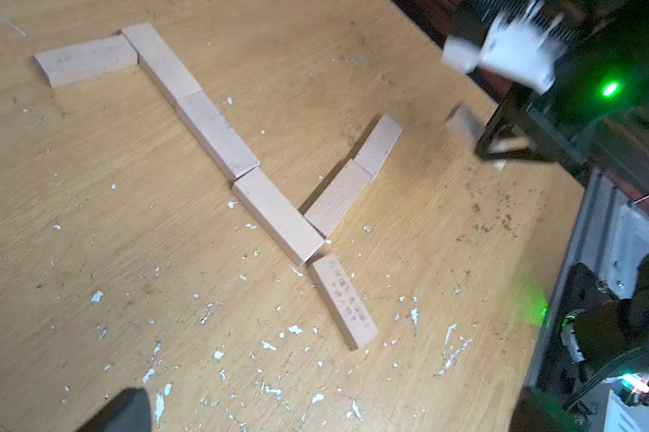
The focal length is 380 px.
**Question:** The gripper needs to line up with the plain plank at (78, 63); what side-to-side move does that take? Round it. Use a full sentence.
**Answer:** Compared with the fingertips, the plain plank at (78, 63) sits off to the side by 21 centimeters to the left.

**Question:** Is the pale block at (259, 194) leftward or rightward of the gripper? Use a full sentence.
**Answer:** To grasp the pale block at (259, 194), the jaws have to slide left.

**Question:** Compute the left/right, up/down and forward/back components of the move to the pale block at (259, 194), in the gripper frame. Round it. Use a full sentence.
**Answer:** The TCP reaches the pale block at (259, 194) after a tool-frame translation of 6 centimeters to the left, 7 centimeters down and 24 centimeters forward.

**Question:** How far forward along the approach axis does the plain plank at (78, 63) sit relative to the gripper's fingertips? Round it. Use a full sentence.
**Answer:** Ignoring sideways offset, the plain plank at (78, 63) is ahead of the fingertips along the approach axis by 28 centimeters.

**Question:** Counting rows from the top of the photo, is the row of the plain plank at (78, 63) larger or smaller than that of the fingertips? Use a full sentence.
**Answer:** The row number is smaller for the plain plank at (78, 63).

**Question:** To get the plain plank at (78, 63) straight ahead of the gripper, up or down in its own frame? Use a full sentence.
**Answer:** In gripper coordinates, pointing straight at the plain plank at (78, 63) requires the gripper to move up.

